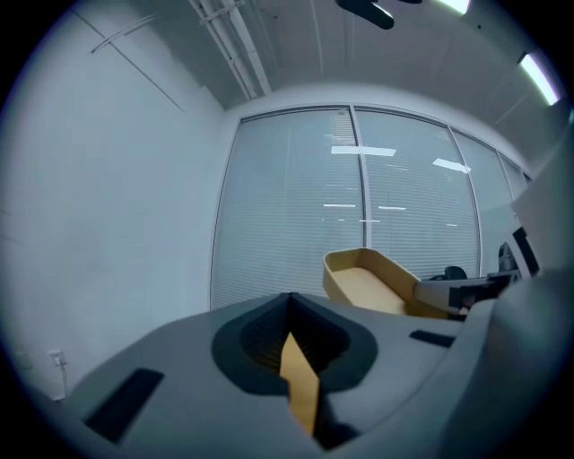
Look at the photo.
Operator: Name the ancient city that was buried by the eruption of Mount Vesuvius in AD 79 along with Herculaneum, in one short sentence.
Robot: The city was Pompeii.
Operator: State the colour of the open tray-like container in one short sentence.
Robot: The container is a yellowish tan.
Operator: Which has more distance from the camera: the spot at [209, 171] or the spot at [363, 142]? Use a full sentence.
Robot: Comparing the spot at [209, 171] and the spot at [363, 142], the more distant object is the spot at [209, 171].
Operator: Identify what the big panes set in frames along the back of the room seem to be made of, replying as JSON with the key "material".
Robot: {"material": "glass"}
Operator: I'd like the distance from the camera to the spot at [180, 186]. Tell me briefly.
Robot: The depth of the spot at [180, 186] is 717 millimeters.
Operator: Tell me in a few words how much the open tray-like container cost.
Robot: Can't tell from the photo.
Operator: How much distance separates the camera from the container @ [372, 286]? Tell me briefly.
Robot: The camera is separated from the container @ [372, 286] by 172 millimeters.
